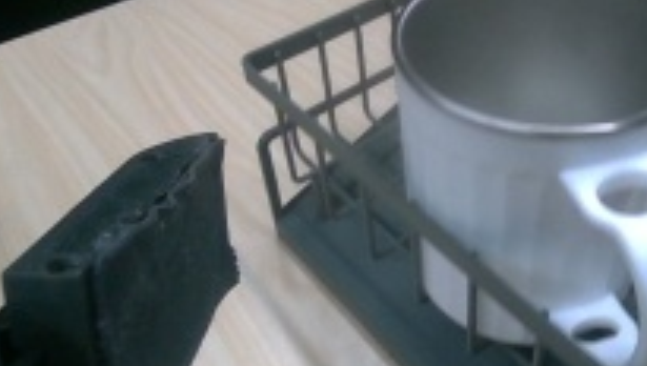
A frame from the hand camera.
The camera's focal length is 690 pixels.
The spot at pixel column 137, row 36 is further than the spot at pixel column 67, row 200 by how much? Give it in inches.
roughly 4.2 inches
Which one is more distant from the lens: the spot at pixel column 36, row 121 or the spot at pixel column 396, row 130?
the spot at pixel column 36, row 121
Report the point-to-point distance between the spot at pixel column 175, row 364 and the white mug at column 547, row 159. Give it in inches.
roughly 4.2 inches
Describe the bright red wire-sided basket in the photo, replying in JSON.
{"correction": "The wire-sided basket is not bright red", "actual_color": "dark grey-green"}
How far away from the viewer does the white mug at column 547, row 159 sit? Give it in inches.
roughly 6.3 inches
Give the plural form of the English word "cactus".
Cacti (or cactuses)
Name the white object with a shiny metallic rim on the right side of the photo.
It is a mug with a handle.
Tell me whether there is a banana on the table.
No, there isn't.
